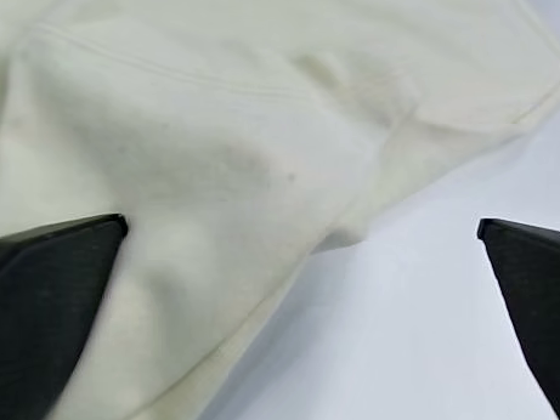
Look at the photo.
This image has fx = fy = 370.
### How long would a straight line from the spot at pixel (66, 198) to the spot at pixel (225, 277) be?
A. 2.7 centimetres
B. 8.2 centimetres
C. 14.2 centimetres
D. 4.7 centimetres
D.

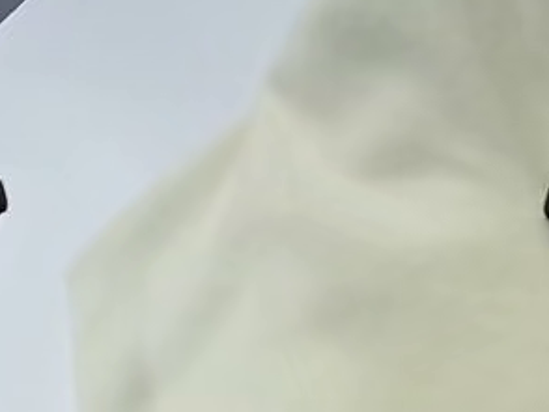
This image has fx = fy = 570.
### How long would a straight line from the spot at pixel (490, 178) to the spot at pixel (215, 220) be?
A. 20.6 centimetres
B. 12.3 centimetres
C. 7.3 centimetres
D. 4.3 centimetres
C.

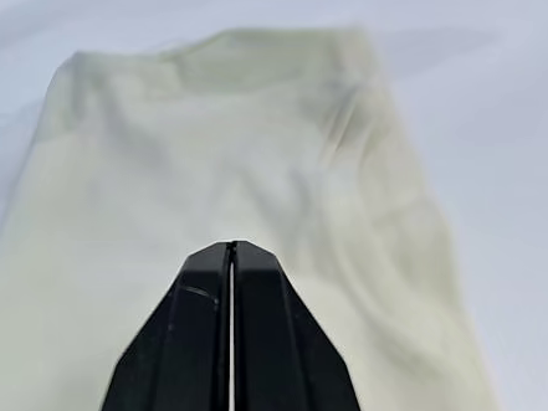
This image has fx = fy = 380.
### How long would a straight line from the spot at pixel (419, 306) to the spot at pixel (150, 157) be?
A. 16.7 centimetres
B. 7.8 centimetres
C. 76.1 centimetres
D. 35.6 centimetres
A.

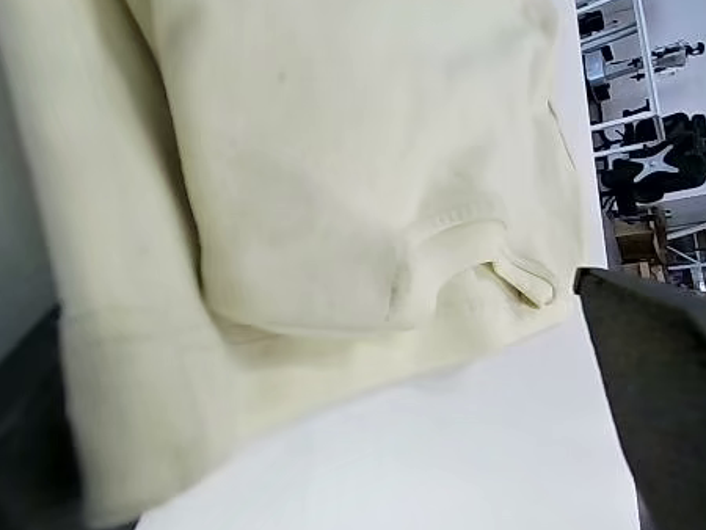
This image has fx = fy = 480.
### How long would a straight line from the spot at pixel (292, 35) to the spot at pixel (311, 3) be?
1.4 centimetres

